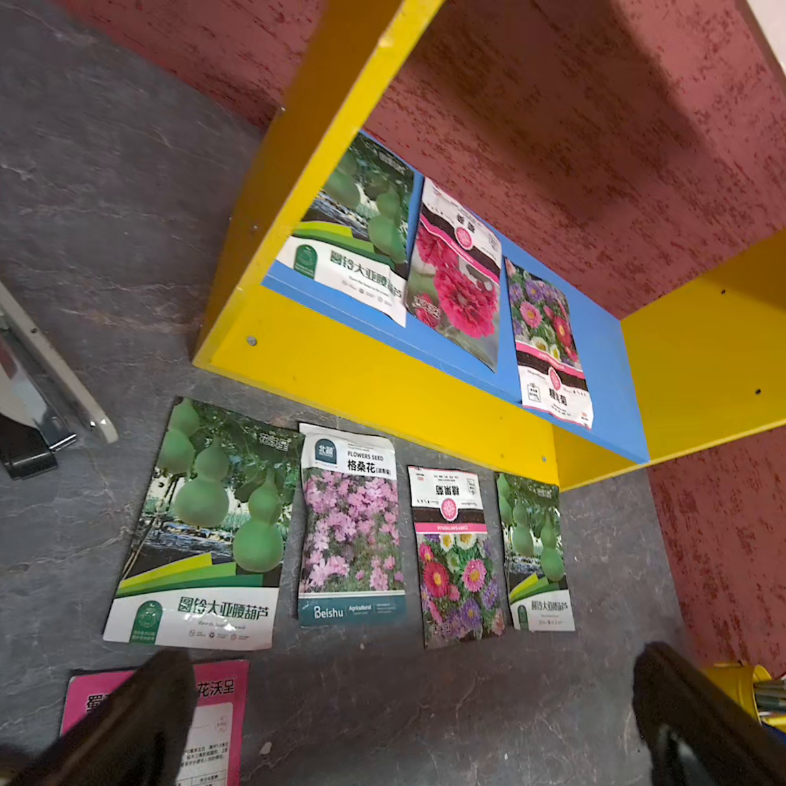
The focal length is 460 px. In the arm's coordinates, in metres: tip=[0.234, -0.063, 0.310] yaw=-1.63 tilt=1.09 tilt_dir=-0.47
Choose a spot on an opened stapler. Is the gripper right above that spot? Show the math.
Opened stapler: at (9, 356)
Spot straight below the gripper: (138, 669)
Offset right in the picture ~ -0.122 m
Offset up in the picture ~ 0.170 m
Picture right, in the arm's axes = (cos(yaw), sin(yaw)) = (cos(-1.63), sin(-1.63)) = (-0.059, -0.998)
Picture up, in the arm's axes = (-sin(yaw), cos(yaw)) = (0.998, -0.059)
Move = offset right * picture right + offset up * picture up = -0.122 * (-0.059, -0.998) + 0.170 * (0.998, -0.059) = (0.177, 0.112) m
Target = tip + move = (0.234, -0.063) + (0.177, 0.112) = (0.411, 0.049) m
Length of the move = sqrt(0.177**2 + 0.112**2) = 0.209 m
Lined up (within 0.02 m)? 0.209 >= 0.02, so no
